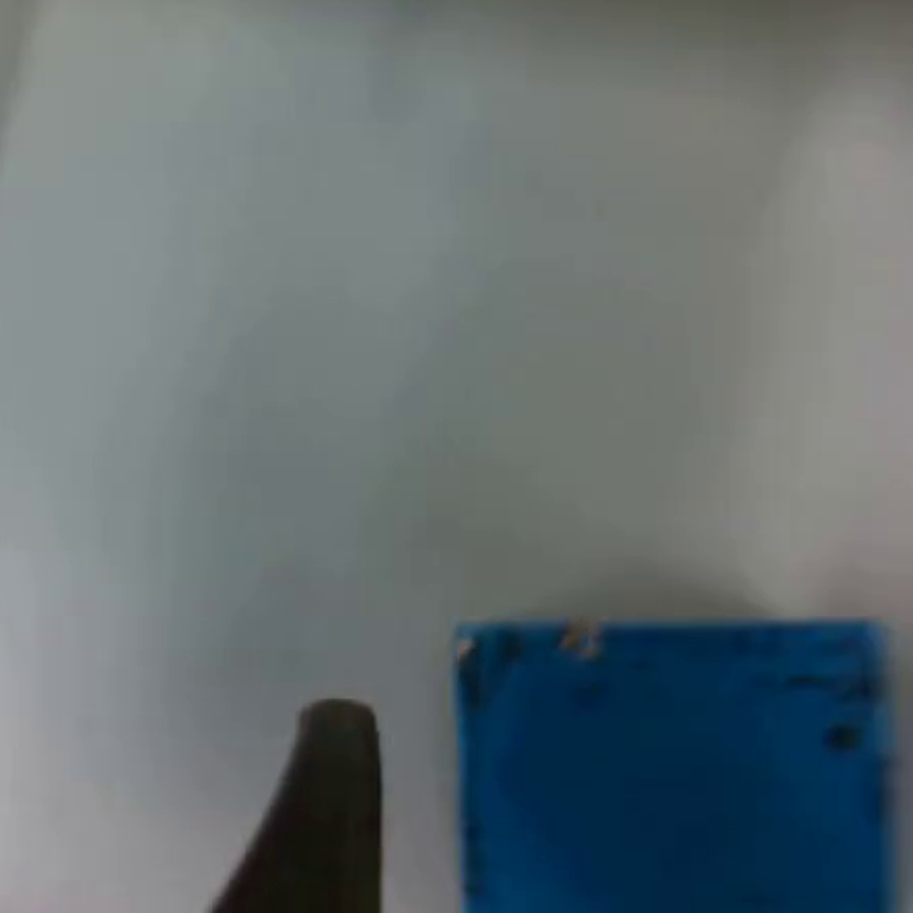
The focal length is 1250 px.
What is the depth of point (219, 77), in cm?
22.7
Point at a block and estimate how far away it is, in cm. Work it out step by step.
Position in the image: (666, 769)
Edge pixels: (458, 767), (891, 767)
Apparent size = 891 - 458 = 433 px
Physical size ~ 5.3 cm
Distance = focal length * physical size / apparent size = 1250 * 5.3 / 433 = 15.3 cm
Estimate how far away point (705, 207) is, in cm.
21.3
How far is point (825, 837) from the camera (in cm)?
15.5
